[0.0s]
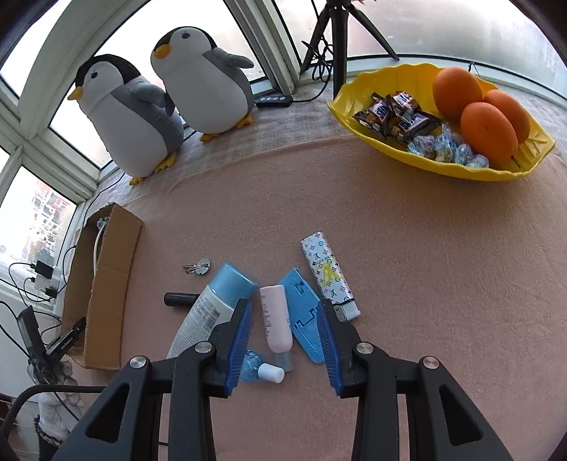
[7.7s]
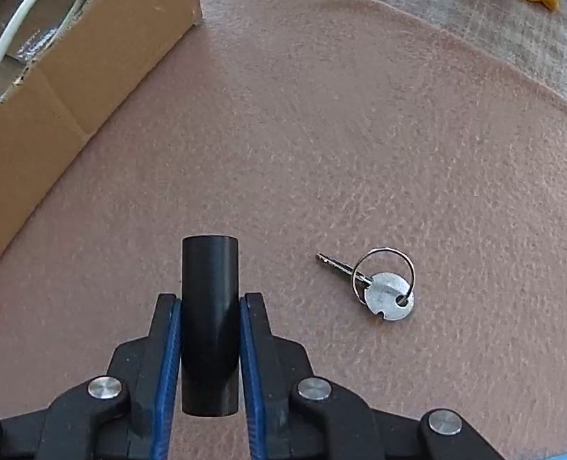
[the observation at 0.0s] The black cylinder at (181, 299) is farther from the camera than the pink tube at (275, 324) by 5.5 centimetres.
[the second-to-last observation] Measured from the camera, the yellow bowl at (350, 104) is 22.6 centimetres away.
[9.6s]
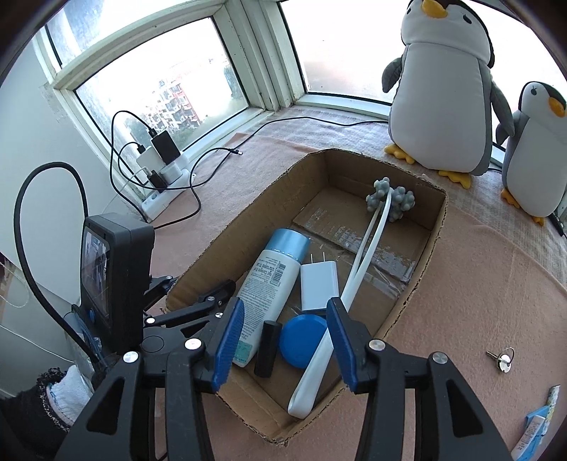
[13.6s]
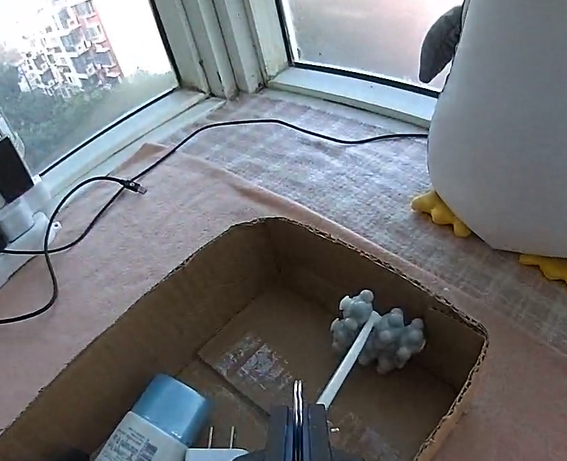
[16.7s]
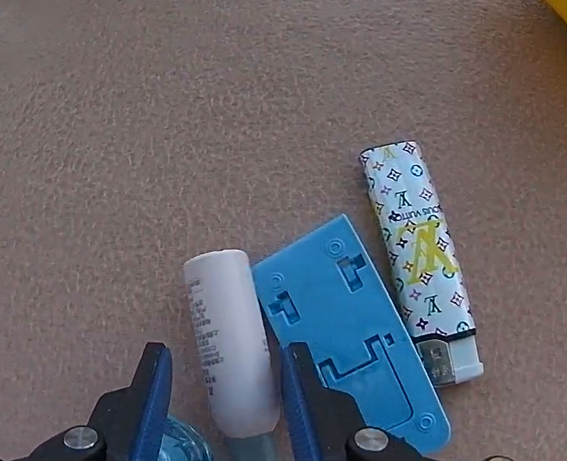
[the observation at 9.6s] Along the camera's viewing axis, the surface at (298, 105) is 49.4 centimetres out.
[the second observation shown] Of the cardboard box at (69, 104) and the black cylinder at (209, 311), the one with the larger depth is the cardboard box.
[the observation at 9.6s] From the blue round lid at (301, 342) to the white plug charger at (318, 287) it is 5.2 centimetres.
